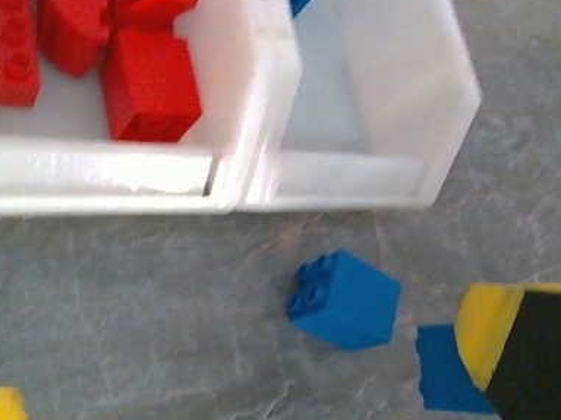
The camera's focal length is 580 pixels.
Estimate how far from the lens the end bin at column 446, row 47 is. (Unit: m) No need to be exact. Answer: around 0.29 meters
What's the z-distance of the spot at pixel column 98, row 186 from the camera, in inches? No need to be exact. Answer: around 8 inches
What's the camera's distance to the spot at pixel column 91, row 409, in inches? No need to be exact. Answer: around 9 inches
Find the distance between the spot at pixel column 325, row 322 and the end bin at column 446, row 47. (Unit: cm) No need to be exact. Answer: around 15 centimeters
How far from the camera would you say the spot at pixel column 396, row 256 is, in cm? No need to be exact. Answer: around 33 centimeters
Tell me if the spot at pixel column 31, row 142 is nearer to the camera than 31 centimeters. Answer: yes
